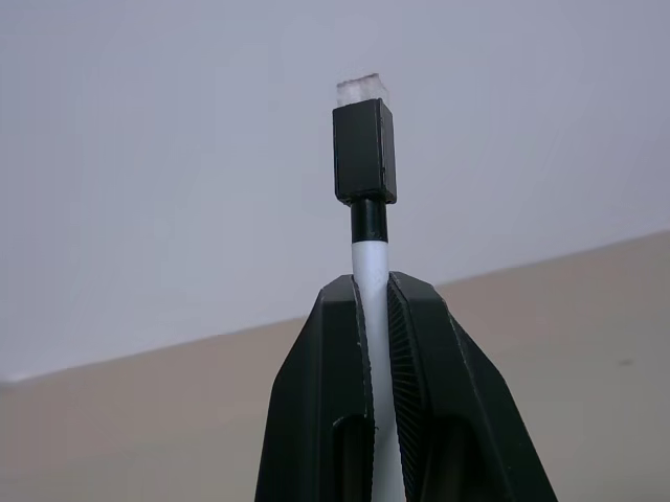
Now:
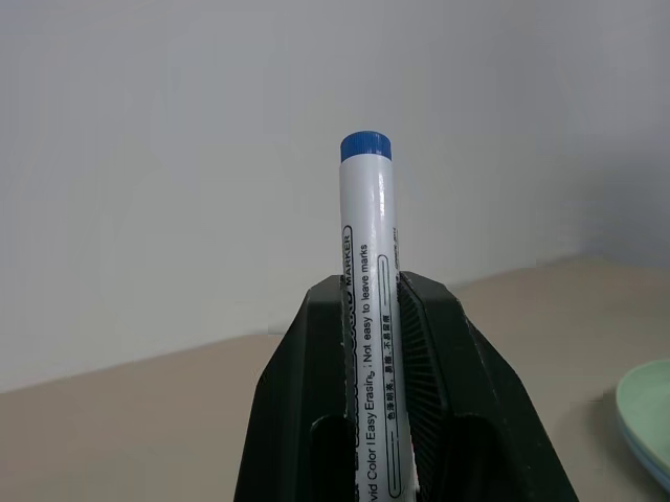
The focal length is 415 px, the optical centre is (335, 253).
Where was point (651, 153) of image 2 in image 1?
out of view
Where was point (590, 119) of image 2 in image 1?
out of view
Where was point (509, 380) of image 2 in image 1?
on the gripper
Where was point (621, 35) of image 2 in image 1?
out of view
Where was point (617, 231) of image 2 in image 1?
out of view
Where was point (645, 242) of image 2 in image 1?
out of view
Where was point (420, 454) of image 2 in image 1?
on the gripper
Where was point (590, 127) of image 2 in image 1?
out of view
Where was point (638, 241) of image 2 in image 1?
out of view
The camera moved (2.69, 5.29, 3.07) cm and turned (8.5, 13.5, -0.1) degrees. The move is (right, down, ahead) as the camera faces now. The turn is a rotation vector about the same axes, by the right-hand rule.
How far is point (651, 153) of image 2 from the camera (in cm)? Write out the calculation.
Same point in image 1: out of view, so can't triangulate
Estimated depth ≈ 84.2 cm
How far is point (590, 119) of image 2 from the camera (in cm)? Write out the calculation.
Same point in image 1: out of view, so can't triangulate
Estimated depth ≈ 79.2 cm
